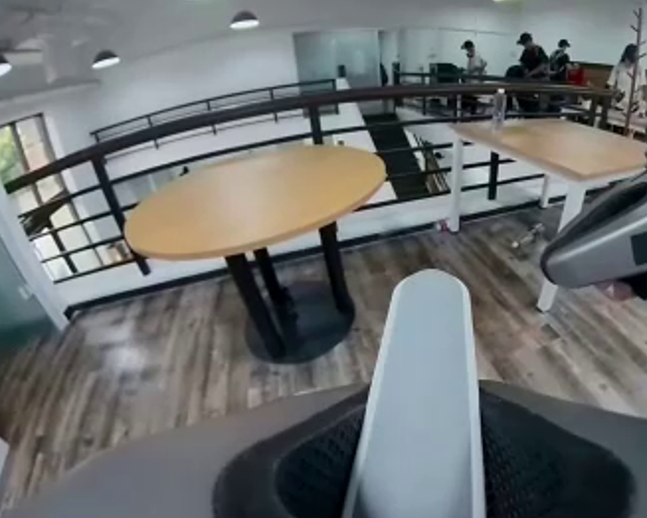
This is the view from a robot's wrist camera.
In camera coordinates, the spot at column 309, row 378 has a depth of 1280mm.
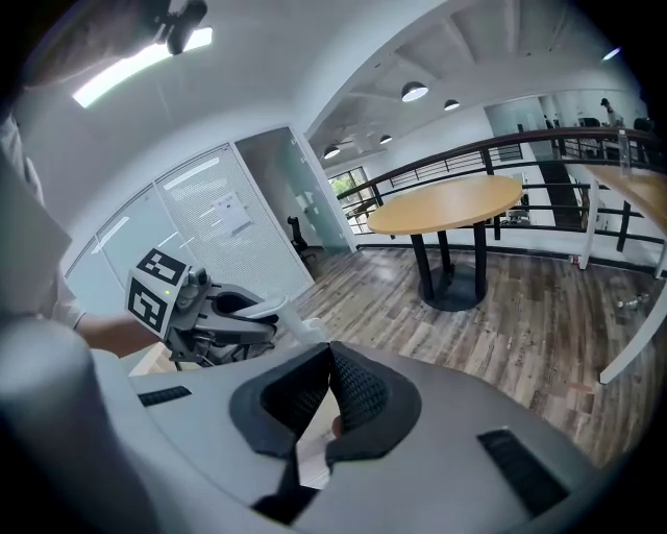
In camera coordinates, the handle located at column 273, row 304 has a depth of 196mm.
